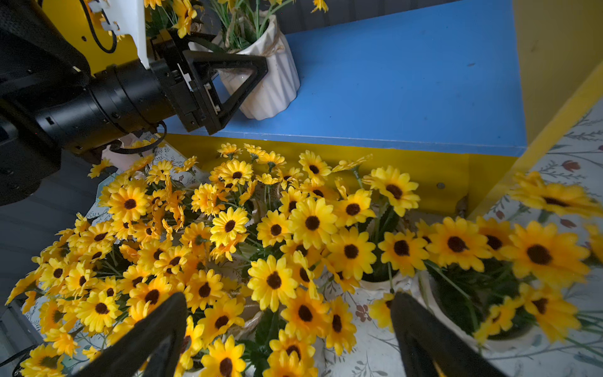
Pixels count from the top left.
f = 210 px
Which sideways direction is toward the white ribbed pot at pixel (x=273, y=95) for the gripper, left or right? left
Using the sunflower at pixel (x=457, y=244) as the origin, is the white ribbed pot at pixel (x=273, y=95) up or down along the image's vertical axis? up
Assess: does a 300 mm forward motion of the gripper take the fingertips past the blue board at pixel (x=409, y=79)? yes
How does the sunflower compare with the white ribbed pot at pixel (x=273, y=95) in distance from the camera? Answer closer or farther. closer
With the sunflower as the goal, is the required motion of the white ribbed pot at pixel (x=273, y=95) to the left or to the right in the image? right
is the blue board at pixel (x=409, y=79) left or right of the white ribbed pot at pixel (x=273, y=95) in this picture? right
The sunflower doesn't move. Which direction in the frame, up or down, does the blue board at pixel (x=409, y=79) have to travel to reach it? down
